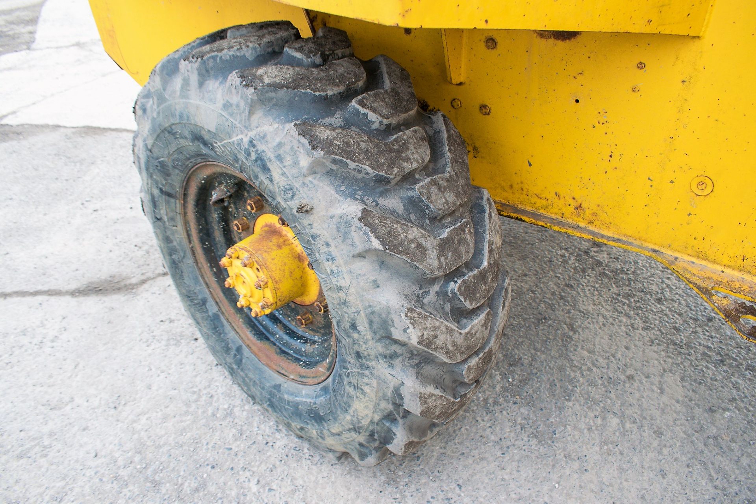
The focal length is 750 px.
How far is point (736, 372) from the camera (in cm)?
198.0
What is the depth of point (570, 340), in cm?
209.3
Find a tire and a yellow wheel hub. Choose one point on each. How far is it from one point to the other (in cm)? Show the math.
Tire: pixel (342, 221), depth ≈ 129.6 cm
Yellow wheel hub: pixel (270, 268), depth ≈ 166.1 cm
Gap across the image ≈ 19.9 cm
Depth gap = 166.1 - 129.6 = 36.5 cm
Distance = √(gap across the image² + depth gap²) = √(19.9² + 36.5²) = 41.6 cm
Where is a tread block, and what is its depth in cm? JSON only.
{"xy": [370, 149], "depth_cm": 130.2}
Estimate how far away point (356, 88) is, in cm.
138.2
